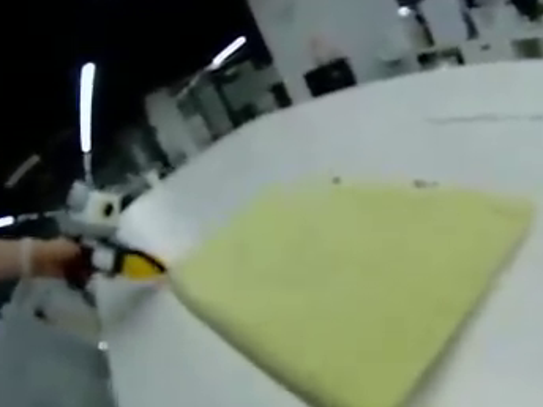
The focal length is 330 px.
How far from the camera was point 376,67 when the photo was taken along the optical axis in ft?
9.28

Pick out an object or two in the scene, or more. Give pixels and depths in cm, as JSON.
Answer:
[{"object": "garment", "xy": [349, 276], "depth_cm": 24.4}]

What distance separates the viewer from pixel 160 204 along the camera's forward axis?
107.1 centimetres

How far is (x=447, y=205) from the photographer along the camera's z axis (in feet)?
0.85

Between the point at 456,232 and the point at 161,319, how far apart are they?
1.058 ft

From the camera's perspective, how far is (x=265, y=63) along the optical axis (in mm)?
3626

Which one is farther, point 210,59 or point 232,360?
point 210,59

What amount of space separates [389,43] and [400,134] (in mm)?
2469

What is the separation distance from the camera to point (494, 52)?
175.4 cm

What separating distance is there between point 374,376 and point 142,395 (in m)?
0.22

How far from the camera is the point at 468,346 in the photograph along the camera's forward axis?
14.0cm

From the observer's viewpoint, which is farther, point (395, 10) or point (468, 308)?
point (395, 10)

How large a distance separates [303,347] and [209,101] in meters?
5.75

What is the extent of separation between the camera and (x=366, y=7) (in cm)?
275.1

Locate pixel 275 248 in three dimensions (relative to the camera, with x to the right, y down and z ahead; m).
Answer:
(0.004, 0.047, 0.348)

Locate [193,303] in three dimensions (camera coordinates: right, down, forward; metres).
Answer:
(-0.088, 0.102, 0.342)

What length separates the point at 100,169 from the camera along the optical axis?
5003mm

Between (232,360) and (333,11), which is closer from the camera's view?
(232,360)
